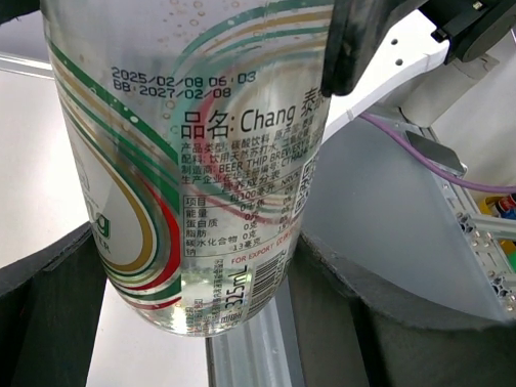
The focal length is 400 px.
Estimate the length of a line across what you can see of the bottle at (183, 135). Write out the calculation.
Real size ≈ 5.4 cm
Endpoints: (69, 135), (321, 135)
Size in the image = 321 - 69 = 252 px
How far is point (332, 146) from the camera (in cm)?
74.2
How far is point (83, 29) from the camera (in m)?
0.065
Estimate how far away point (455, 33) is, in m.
0.373
